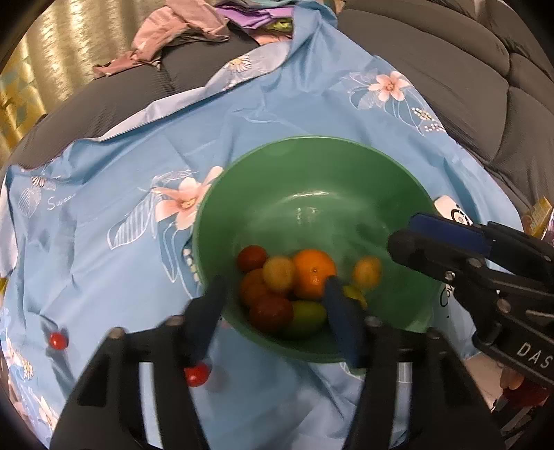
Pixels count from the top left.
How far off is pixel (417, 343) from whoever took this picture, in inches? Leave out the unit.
2.4
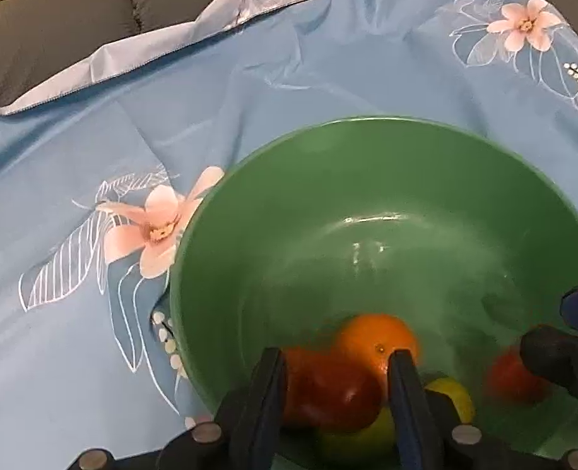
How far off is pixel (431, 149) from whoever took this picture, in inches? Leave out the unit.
8.9
